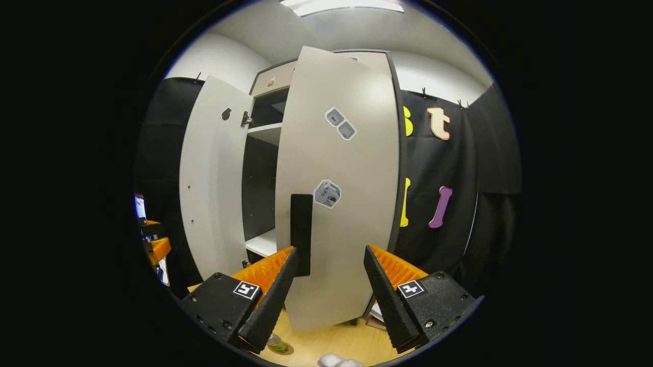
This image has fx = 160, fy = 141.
how far away is pixel 394,180 from the camera in this shot
Answer: ~12.2 inches
How far does pixel 372,229 lie from the point of view of this shot?
Answer: ~12.6 inches
what is distance of pixel 368,159 to the camera
Answer: ~11.8 inches
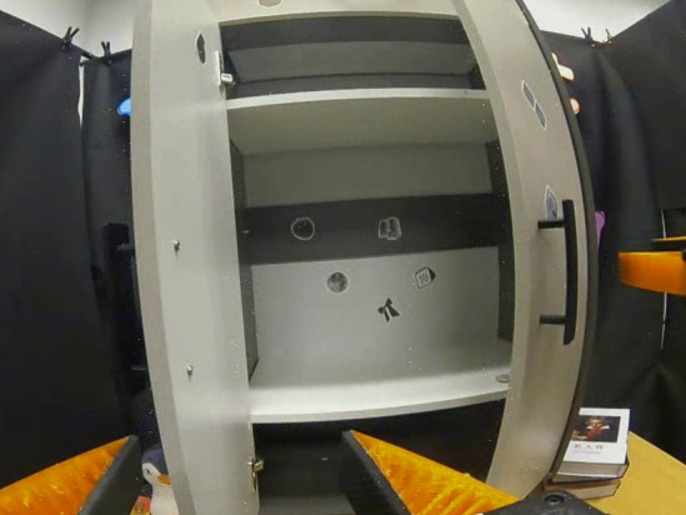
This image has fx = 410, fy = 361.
how far away is pixel 313,450 from the camera in this shot
Answer: ~26.4 inches
How far does pixel 184,190 lie from the point of view of this shot?
Answer: ~10.6 inches
what is distance of the small penguin toy @ 160,493 to the camera
Answer: ~23.0 inches
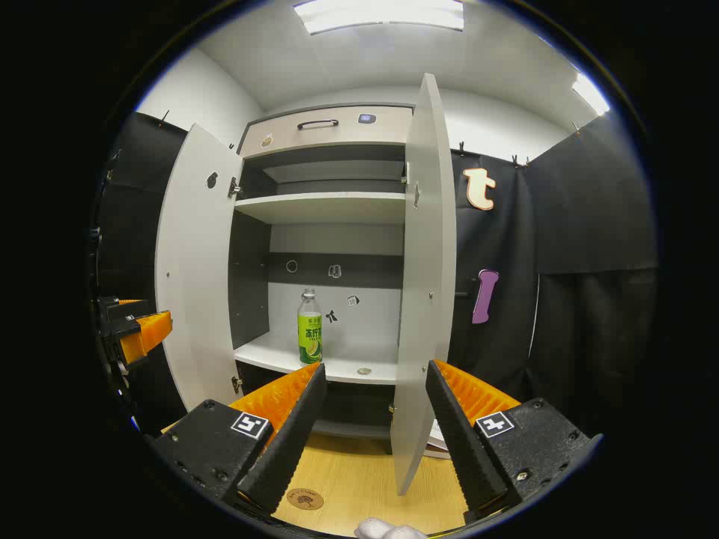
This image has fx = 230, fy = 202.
how far away is pixel 383,153 from the camera in this shot
Answer: ~20.8 inches
How far does the bottle @ 310,329 lie from the point of view of this shot?
Answer: ~20.0 inches
what is distance of pixel 438,142 to the camera
Answer: ~8.2 inches
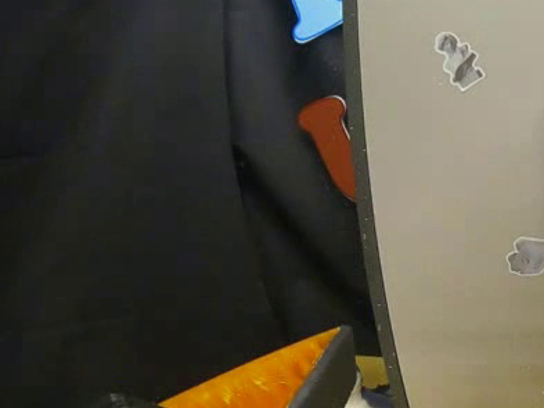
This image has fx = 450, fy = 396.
how far away is pixel 457,320 from the camera in this shot
Answer: ~16.1 inches
How far does pixel 172,132 lie from the point of view of this shot?
Answer: ~38.2 inches
what is distance of pixel 521,49 to the camera
Answer: ~12.7 inches
